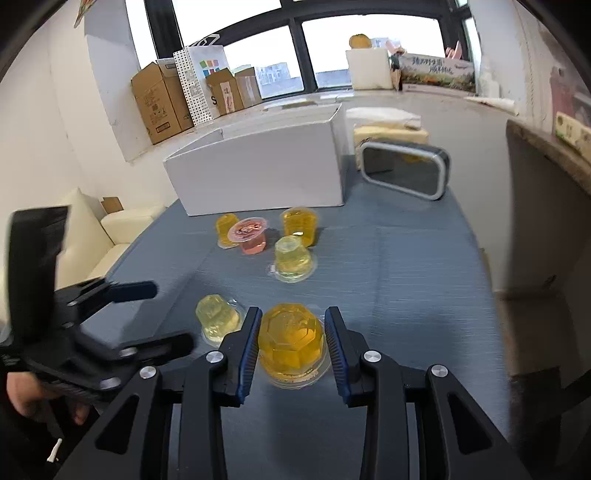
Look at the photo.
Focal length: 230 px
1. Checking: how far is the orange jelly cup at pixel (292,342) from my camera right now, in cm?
9.4
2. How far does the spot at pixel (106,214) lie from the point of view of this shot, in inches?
42.5
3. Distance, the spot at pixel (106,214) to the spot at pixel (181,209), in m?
1.158
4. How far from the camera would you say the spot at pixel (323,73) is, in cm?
81.2
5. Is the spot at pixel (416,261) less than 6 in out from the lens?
No
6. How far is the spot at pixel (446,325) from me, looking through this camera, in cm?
14.7
